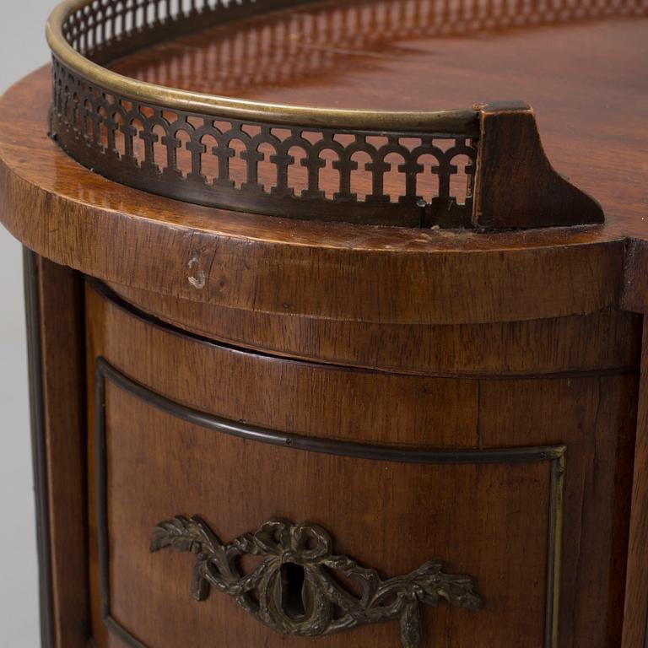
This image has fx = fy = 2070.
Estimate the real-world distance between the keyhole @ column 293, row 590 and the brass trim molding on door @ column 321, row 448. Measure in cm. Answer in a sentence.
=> Taking depth into account, the keyhole @ column 293, row 590 and the brass trim molding on door @ column 321, row 448 are 6.1cm apart.
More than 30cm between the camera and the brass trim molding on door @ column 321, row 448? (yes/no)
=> yes
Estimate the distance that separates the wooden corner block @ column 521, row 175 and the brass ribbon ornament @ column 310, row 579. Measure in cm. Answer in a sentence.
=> The segment joining the wooden corner block @ column 521, row 175 and the brass ribbon ornament @ column 310, row 579 has a length of 14.8cm.
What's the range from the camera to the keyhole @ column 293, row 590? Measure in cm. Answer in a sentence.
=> From where the picture was taken, the keyhole @ column 293, row 590 is about 67.5cm away.
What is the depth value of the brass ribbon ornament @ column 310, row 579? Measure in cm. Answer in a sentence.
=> The camera's distance to the brass ribbon ornament @ column 310, row 579 comes out to 65.4cm.
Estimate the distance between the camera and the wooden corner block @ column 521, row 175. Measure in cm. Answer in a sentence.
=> The camera's distance to the wooden corner block @ column 521, row 175 comes out to 60.2cm.
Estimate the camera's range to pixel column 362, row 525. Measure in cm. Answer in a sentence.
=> The distance from the camera to pixel column 362, row 525 is 64.6cm.
